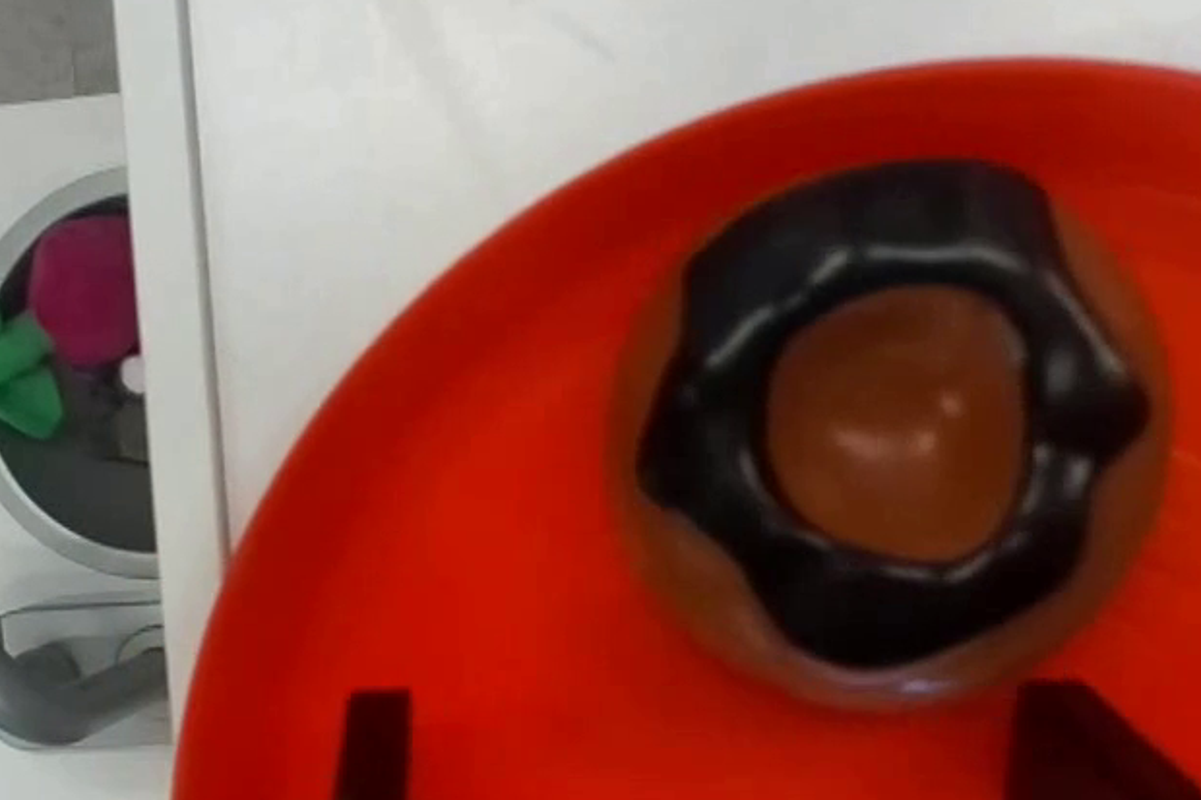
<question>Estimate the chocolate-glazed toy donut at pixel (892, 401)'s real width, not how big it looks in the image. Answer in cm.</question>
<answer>Roughly 5.6 centimeters.</answer>
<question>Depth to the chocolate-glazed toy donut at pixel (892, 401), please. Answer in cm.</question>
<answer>14.6 centimeters or so.</answer>
